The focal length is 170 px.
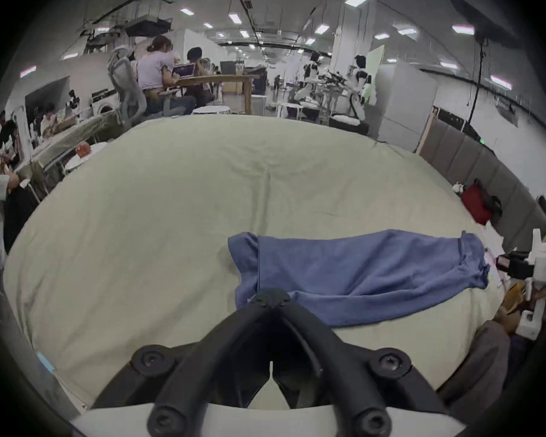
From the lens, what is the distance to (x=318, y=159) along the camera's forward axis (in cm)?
48.1

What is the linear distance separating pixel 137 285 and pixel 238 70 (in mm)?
1953

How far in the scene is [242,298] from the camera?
16.5 cm

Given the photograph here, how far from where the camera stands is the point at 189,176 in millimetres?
342

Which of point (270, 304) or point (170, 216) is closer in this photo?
point (270, 304)

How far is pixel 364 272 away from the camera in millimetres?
193

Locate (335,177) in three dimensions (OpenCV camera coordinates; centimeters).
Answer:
(15.9, -10.3, 41.1)

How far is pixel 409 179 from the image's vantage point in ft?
1.737

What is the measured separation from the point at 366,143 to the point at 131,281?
1039 mm

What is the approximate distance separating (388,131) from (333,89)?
1429mm

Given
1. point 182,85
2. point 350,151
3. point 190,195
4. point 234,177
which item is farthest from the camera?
point 182,85

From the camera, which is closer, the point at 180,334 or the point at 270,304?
the point at 270,304

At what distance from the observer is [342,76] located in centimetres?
192.6

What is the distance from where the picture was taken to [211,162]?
1.293 ft

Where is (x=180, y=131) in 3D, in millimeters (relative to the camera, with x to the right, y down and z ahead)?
(-376, -353, 578)

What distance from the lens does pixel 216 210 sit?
276 mm

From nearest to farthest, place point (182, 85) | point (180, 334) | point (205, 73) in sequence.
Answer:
1. point (180, 334)
2. point (182, 85)
3. point (205, 73)

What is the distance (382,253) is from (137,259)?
0.345 metres

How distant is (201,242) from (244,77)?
184.5 cm

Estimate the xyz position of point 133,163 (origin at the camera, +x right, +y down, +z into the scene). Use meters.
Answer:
(-0.403, -0.159, 0.374)

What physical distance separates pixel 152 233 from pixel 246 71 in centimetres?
193.0

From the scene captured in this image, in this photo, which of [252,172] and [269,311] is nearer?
[269,311]

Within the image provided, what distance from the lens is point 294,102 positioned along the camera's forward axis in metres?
3.037
